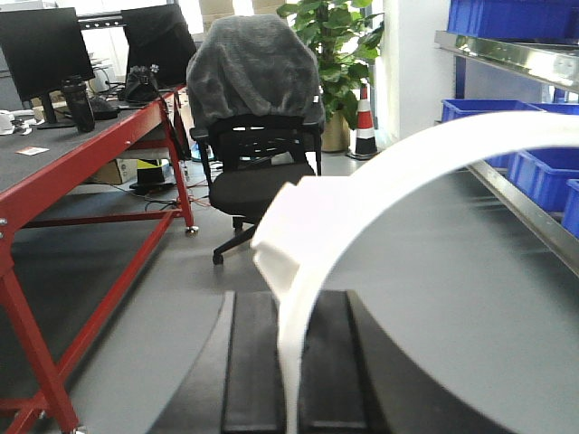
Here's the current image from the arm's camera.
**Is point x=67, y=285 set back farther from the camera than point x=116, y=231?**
No.

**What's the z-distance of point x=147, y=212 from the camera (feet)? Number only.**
8.4

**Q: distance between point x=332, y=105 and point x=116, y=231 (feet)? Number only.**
5.6

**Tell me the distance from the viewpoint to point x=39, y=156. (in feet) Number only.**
4.9

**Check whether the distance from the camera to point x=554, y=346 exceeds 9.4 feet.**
No.

